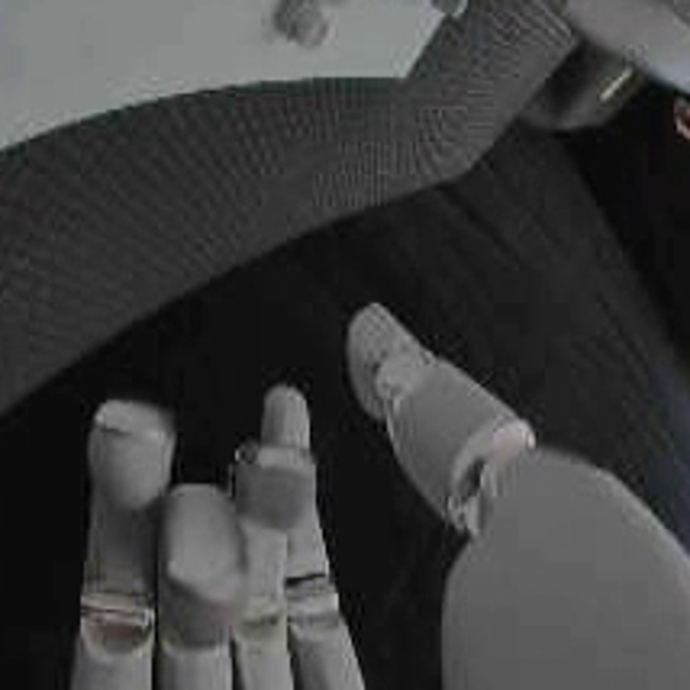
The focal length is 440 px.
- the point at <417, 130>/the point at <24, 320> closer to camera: the point at <24, 320>
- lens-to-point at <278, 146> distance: 31cm
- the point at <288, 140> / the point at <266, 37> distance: 10cm
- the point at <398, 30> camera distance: 29cm
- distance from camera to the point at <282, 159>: 32cm
